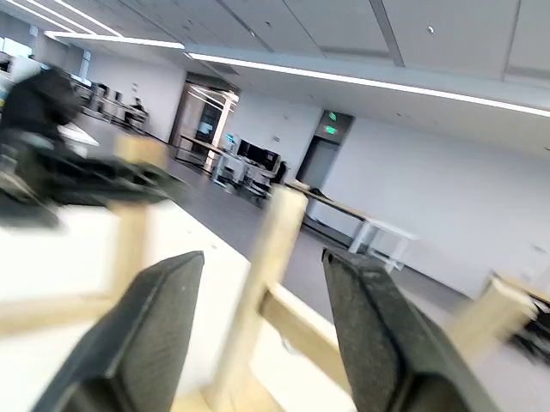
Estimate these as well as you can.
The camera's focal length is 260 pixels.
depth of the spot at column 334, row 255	8.7 centimetres
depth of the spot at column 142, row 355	5.9 centimetres
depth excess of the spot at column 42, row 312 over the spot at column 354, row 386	21.0 centimetres
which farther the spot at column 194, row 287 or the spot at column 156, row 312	the spot at column 194, row 287
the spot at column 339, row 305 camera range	8.1 centimetres
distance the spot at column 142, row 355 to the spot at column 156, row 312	1.0 centimetres
